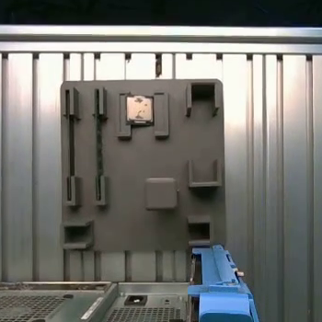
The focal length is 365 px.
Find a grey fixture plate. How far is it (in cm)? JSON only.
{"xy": [140, 168], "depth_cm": 46.3}
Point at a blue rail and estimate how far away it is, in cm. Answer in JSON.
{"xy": [225, 313], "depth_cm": 11.4}
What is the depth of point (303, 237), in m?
0.48
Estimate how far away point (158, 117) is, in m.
0.46
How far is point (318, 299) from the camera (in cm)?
47.8
